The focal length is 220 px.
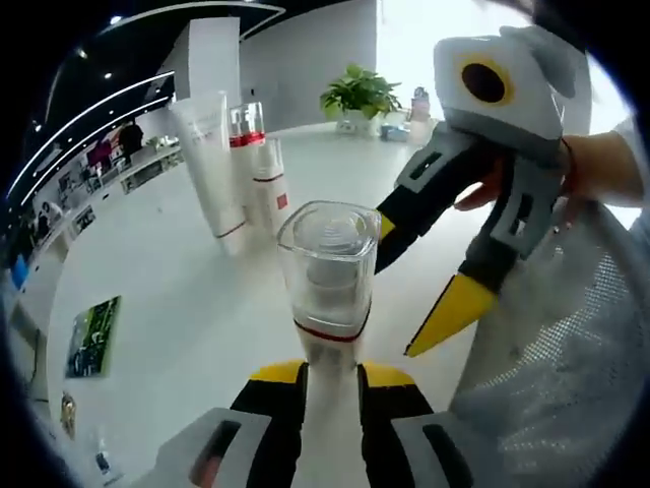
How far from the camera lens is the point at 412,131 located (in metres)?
0.718

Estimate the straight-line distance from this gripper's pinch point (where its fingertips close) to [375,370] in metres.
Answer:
0.040

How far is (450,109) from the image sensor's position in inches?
3.51

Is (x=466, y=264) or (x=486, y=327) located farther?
(x=486, y=327)

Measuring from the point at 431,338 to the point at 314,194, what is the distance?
1.025 ft

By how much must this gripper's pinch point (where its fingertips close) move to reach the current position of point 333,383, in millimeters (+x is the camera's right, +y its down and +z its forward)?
(3, 35, 11)

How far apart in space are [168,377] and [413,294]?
242 mm

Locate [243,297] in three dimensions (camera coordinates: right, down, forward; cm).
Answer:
(-8.7, 3.3, 19.3)

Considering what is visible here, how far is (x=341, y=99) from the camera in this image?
0.772m

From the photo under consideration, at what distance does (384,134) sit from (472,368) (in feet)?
3.014

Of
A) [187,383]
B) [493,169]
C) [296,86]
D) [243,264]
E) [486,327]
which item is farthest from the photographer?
[296,86]

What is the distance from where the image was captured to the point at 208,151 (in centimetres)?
15.5

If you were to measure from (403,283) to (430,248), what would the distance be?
73mm

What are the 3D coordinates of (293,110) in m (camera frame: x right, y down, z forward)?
(-0.526, -1.976, 2.226)

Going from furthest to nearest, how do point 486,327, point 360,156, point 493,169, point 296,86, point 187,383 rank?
1. point 296,86
2. point 360,156
3. point 486,327
4. point 187,383
5. point 493,169

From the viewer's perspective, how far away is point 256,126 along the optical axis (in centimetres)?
18.7

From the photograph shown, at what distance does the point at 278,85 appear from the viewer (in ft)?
6.689

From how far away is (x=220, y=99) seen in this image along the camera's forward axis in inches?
5.44

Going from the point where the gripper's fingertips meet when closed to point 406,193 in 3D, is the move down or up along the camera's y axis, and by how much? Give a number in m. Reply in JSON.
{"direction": "up", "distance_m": 0.090}

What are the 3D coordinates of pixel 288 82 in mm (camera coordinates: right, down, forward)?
(-570, -2294, 1967)

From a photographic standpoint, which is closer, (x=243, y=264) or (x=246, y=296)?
(x=246, y=296)

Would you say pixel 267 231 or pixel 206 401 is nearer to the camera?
pixel 206 401

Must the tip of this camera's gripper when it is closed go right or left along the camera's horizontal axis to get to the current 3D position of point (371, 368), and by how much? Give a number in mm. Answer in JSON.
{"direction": "right", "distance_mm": 21}

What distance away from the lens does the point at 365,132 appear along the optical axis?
32.61 inches

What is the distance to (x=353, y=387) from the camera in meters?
0.133

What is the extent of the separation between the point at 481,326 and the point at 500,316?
29 millimetres

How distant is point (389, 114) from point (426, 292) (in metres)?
0.928
